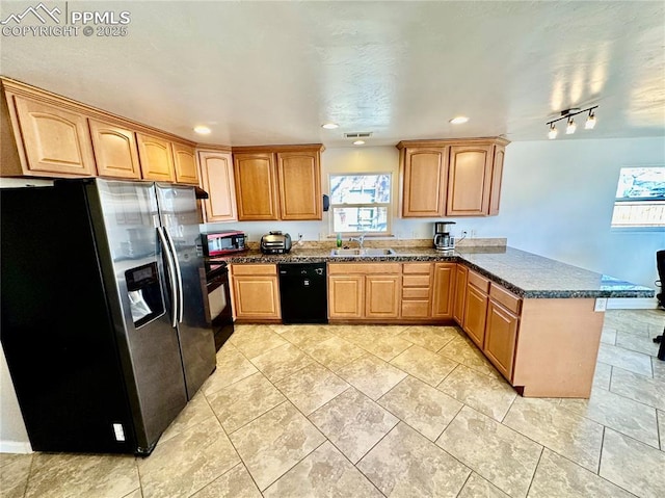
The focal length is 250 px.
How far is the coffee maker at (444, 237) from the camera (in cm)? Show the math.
Edges: (444, 221), (444, 250)
Real size ≈ 38.8 cm
Apparent size = 250 − 221 = 29 px
Distance = focal length × real size ÷ apparent size = 250 × 38.8 ÷ 29 = 334.5 cm
